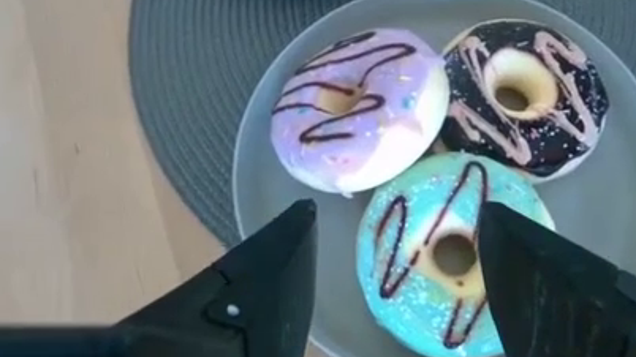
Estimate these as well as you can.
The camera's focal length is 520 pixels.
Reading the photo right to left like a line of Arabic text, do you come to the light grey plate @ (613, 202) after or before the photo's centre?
before

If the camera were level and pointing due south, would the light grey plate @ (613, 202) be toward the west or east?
west

